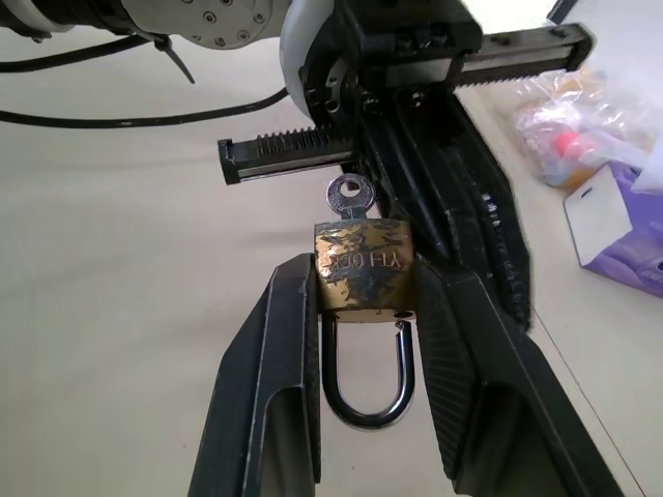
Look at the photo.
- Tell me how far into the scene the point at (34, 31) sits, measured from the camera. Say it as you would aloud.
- Eight inches.
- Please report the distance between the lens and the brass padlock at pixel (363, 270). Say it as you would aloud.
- Four inches.
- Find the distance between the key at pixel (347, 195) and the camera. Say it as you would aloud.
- Four inches.
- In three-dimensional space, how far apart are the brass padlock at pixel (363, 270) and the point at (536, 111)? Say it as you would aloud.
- Eighteen inches.
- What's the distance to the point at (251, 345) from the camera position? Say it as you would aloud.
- Three inches.
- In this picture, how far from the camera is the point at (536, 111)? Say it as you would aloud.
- Eighteen inches.
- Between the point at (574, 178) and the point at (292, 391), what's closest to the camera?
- The point at (292, 391).
